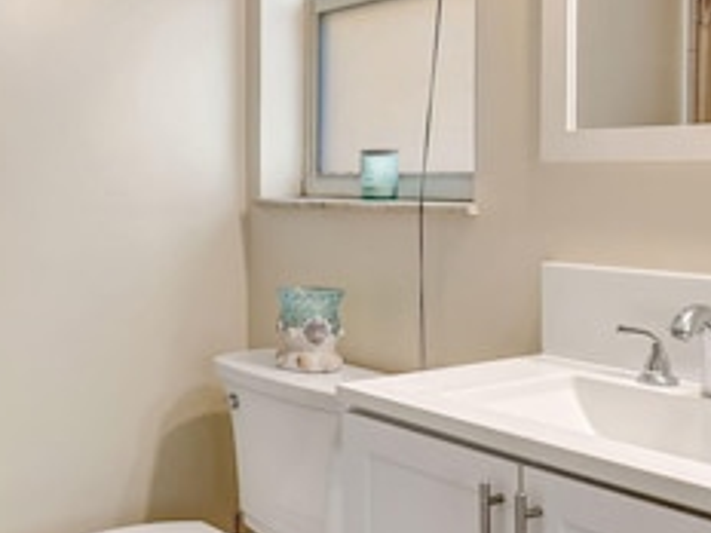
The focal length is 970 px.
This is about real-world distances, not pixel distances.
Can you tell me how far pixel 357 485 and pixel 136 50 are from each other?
1190 millimetres

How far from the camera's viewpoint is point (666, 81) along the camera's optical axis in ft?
5.42

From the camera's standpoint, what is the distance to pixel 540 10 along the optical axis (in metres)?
1.79

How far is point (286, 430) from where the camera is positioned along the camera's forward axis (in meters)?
1.95

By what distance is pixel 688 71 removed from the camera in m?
1.63

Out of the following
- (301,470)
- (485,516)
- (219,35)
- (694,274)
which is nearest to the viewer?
(485,516)

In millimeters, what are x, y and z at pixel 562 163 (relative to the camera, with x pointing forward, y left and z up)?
(1771, -339, 178)

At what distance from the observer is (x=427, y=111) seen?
7.21ft

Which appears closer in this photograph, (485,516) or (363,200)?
(485,516)

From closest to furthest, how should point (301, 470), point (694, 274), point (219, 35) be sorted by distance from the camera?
point (694, 274) → point (301, 470) → point (219, 35)

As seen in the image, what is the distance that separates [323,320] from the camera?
2037 mm

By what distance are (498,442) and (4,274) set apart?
1169 mm

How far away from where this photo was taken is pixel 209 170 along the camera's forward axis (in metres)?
2.33

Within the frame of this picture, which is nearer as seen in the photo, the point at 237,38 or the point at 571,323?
the point at 571,323

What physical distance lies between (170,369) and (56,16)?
2.82ft

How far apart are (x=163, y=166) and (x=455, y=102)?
664mm

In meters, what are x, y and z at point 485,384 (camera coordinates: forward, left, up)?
(1.57, -0.19, -0.18)

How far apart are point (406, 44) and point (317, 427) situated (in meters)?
0.90

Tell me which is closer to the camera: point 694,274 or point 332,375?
point 694,274

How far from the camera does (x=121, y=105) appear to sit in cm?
214

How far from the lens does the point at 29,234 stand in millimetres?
2005

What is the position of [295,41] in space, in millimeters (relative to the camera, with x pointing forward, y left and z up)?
(2414, 156, 560)

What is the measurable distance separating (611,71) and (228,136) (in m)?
0.97
